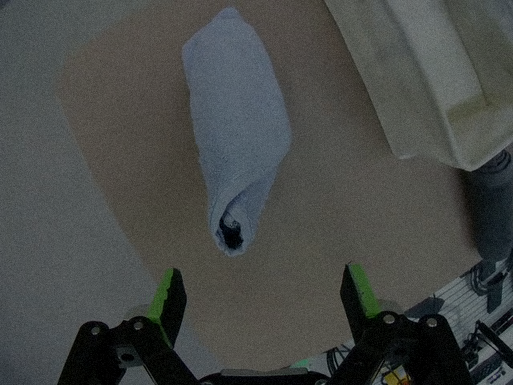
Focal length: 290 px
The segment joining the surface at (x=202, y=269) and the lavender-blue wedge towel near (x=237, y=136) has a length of 0.242 m.
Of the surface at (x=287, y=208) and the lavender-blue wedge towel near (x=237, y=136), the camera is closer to the lavender-blue wedge towel near (x=237, y=136).
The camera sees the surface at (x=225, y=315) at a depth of 0.415 m.
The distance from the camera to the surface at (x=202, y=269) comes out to 0.390 m.
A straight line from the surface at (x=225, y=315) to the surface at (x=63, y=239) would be 1.273 m long.
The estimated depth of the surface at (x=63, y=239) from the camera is 1.265 m.
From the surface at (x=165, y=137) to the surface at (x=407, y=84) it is 0.281 m.
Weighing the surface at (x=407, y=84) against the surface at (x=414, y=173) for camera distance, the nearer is the surface at (x=407, y=84).
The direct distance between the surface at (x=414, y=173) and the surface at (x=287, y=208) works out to 0.194 m.
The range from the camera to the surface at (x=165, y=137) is 0.339 m.
